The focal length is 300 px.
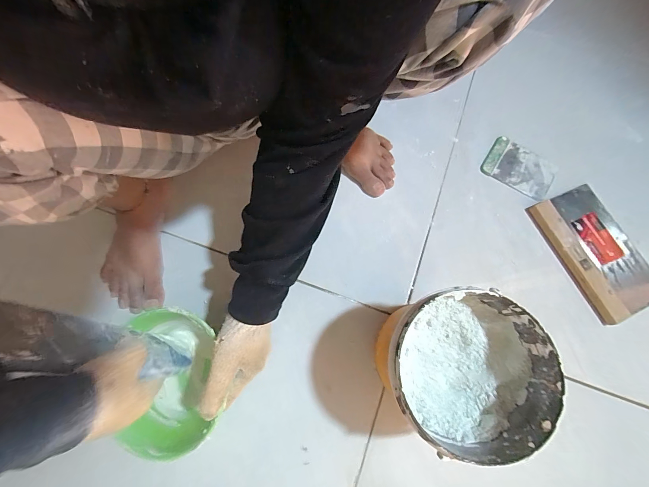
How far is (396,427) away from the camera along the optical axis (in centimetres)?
39.5

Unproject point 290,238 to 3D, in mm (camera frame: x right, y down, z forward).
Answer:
(-37, -5, 323)

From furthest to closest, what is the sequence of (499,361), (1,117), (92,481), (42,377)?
(92,481) → (499,361) → (42,377) → (1,117)

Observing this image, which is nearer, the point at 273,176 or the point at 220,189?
the point at 273,176

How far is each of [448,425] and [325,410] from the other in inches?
6.67

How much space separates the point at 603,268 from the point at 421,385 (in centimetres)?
36.2

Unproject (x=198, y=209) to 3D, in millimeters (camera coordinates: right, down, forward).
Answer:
(-209, -56, 489)

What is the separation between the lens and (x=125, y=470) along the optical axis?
401 mm

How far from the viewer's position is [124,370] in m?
0.282

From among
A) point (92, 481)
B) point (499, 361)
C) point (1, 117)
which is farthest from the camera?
point (92, 481)

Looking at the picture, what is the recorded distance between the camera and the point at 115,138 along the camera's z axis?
23.7 centimetres

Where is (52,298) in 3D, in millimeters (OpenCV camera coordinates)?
(-421, 85, 457)

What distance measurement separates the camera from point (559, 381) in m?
0.272

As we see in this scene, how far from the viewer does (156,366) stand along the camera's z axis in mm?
335

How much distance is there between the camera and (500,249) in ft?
1.572

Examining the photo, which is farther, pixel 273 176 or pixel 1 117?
pixel 273 176

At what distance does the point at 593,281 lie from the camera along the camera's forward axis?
446 mm

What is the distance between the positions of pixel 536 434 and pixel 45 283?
0.670 meters

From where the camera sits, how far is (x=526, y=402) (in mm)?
303

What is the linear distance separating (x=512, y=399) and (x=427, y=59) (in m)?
0.342

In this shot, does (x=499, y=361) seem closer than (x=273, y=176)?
No

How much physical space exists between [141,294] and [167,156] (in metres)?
0.232

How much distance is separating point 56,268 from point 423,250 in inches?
23.37
